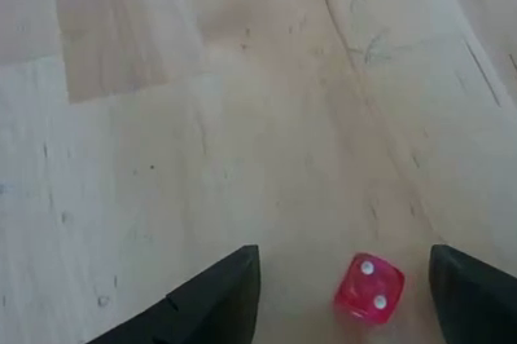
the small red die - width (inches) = 0.5
